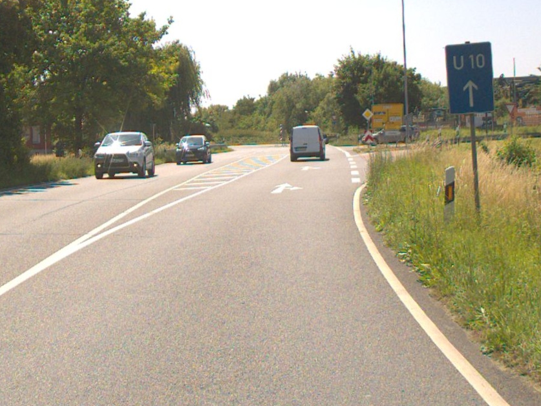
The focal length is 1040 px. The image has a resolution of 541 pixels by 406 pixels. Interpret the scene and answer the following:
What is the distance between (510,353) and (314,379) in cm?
150

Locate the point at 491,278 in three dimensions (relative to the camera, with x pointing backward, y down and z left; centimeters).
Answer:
(-916, 60, -187)

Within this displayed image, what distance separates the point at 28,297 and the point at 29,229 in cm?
639

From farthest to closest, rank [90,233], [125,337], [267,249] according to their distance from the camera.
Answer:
[90,233], [267,249], [125,337]

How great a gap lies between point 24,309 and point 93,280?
5.70 ft

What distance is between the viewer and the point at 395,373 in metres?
6.78

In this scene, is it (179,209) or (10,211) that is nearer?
(10,211)

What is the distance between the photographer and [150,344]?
745cm

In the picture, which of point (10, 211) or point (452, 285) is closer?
point (452, 285)

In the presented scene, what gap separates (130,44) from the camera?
7031 cm

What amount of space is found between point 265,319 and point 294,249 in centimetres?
477

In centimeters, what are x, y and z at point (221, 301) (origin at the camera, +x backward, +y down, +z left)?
(-940, 83, 45)

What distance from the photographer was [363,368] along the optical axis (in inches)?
272

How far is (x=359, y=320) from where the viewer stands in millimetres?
8596

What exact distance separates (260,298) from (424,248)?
2979 mm

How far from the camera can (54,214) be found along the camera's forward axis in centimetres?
1819

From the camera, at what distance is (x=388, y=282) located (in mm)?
10852

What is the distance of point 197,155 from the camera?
59456 millimetres

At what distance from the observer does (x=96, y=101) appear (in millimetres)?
71664

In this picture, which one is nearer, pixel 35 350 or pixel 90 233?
pixel 35 350

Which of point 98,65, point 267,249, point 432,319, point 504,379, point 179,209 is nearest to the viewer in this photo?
point 504,379

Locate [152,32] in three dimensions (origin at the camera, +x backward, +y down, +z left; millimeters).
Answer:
(-70410, -11088, 8042)

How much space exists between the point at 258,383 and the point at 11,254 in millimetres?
6863
